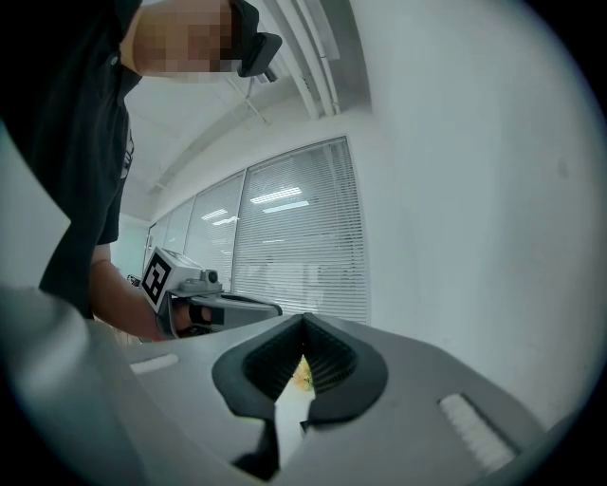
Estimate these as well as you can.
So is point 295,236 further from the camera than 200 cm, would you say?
no
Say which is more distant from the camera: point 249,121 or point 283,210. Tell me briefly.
Point 249,121 is deeper.
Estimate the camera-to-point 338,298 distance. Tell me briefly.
About 86.8 cm.
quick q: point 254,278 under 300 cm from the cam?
yes
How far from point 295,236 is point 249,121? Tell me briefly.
That's roughly 203.6 cm.
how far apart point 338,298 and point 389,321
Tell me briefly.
Just about 33.8 cm.
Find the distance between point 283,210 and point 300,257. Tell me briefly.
My estimate is 42.4 cm.
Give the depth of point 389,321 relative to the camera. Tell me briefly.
About 68.5 cm.
